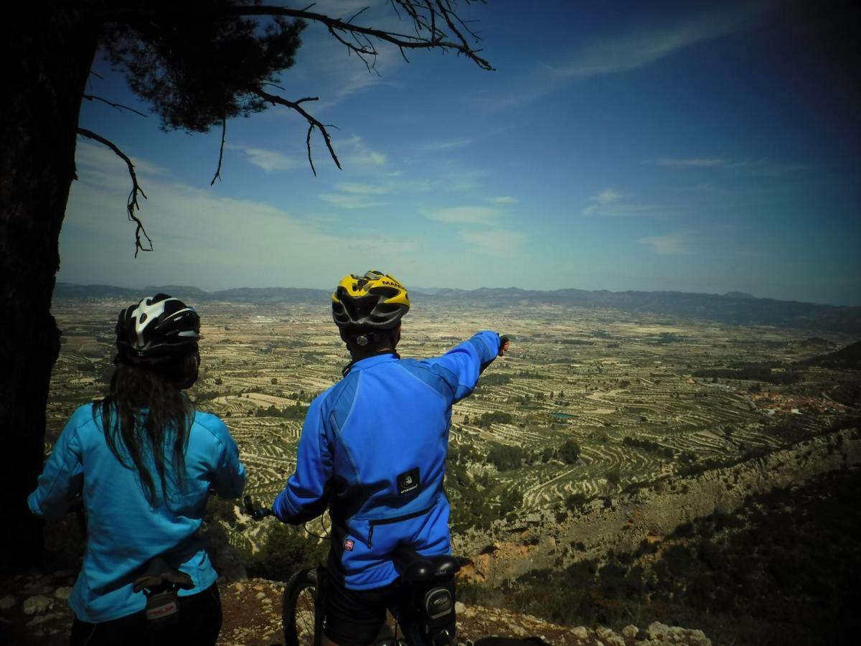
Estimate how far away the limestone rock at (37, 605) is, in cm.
286.5
